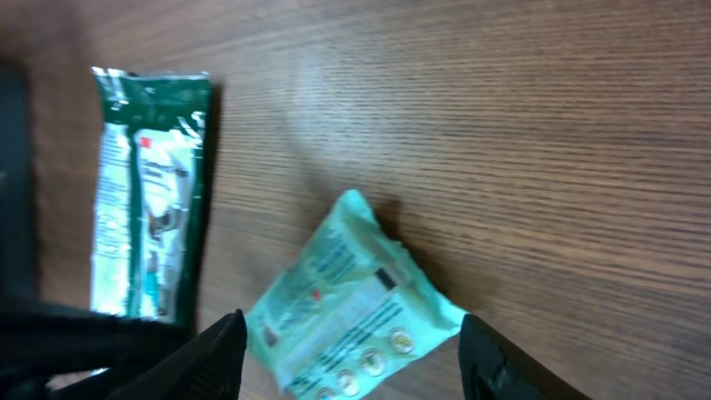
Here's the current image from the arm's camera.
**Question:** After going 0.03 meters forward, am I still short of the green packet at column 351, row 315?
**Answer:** Yes

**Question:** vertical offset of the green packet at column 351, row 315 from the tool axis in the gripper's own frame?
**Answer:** 0.046 meters down

